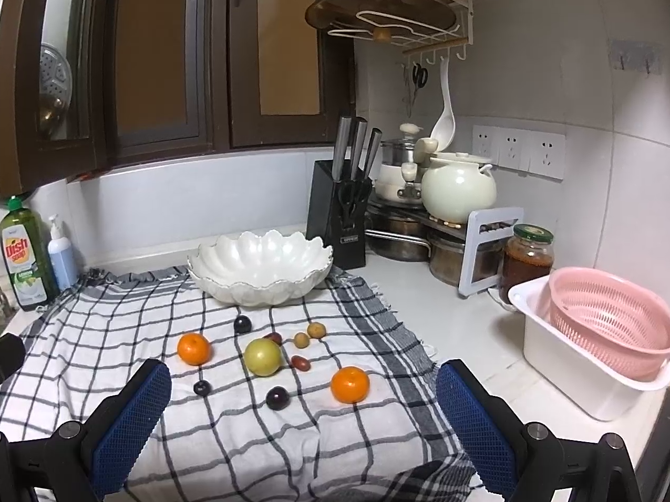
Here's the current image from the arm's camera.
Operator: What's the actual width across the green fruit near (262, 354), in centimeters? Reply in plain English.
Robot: To fit around the green fruit near (262, 354), the fingers should spread 4.8cm.
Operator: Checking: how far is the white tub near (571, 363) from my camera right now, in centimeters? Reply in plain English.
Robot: The estimated depth of the white tub near (571, 363) from the camera is 28.0cm.
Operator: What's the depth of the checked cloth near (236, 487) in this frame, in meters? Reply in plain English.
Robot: The checked cloth near (236, 487) sits 0.264m from the camera.
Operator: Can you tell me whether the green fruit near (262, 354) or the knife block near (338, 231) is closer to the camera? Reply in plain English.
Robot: Comparing the green fruit near (262, 354) and the knife block near (338, 231), the smaller distance from the camera belongs to the green fruit.
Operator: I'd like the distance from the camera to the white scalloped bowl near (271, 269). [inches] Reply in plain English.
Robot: The white scalloped bowl near (271, 269) appears at a camera distance of 27.4in.
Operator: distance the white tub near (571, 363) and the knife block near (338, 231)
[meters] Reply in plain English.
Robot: Between the white tub near (571, 363) and the knife block near (338, 231), the distance is 0.504m.
